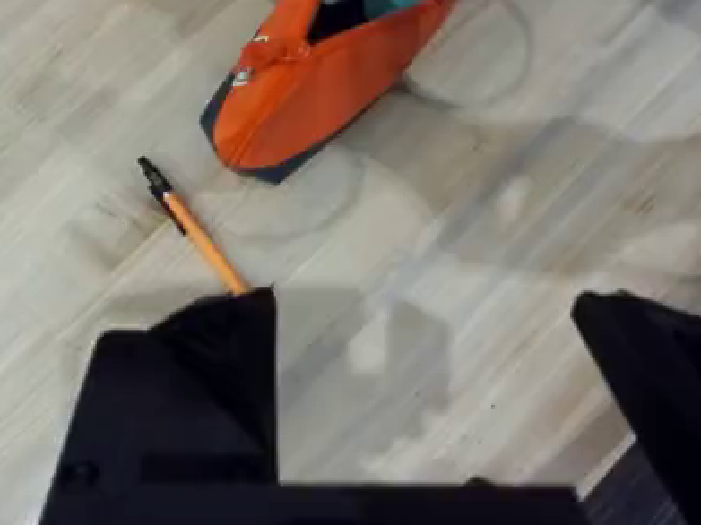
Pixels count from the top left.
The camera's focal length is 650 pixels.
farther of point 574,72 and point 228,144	Point 574,72
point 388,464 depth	0.475 m
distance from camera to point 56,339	0.439 m
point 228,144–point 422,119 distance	0.159 m
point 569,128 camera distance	0.532 m
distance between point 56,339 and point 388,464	0.252 m
